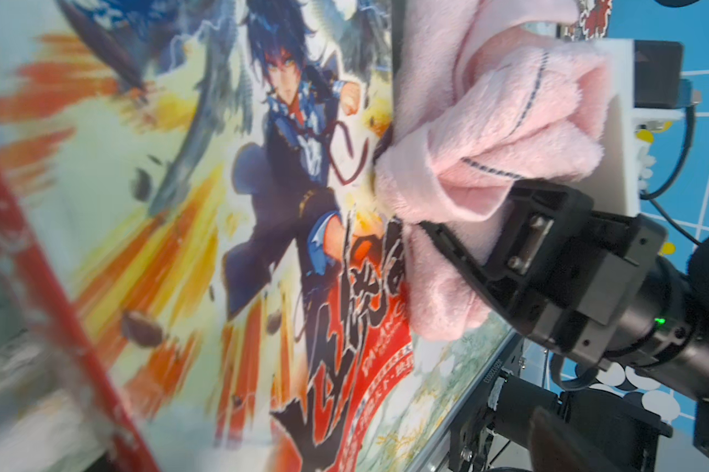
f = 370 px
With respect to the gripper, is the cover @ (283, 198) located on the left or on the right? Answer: Left
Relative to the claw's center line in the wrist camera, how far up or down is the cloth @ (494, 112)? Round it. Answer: Up 6cm
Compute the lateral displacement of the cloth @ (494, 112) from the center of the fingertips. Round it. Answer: Right 6cm
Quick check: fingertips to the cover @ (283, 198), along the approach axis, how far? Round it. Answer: 5cm
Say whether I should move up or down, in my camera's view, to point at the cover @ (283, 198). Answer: Up
